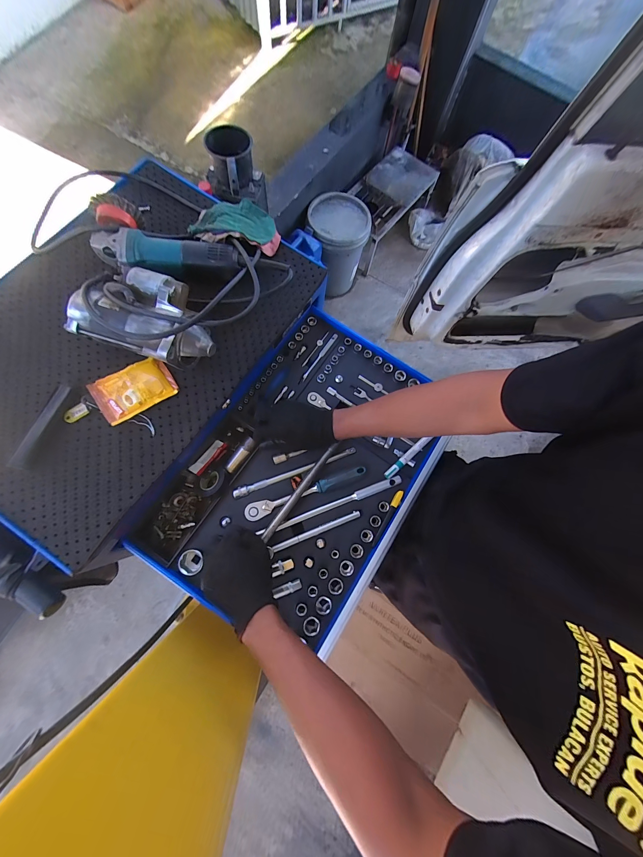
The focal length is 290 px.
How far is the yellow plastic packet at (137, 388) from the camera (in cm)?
50.3
